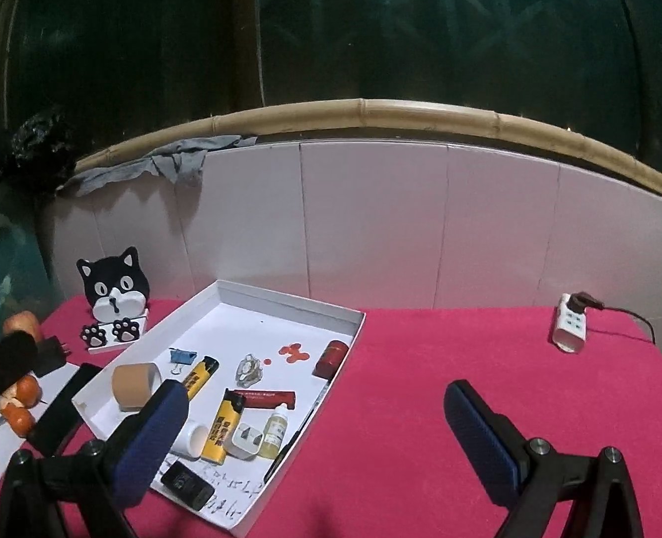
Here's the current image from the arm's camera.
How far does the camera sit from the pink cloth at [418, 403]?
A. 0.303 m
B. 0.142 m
A
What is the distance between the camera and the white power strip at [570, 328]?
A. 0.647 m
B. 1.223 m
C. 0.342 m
C
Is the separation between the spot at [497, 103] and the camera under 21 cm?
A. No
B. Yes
A
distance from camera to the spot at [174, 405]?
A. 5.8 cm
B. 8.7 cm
B
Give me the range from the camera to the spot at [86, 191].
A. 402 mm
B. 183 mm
A
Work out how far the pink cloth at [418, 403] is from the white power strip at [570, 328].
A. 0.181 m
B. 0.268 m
B
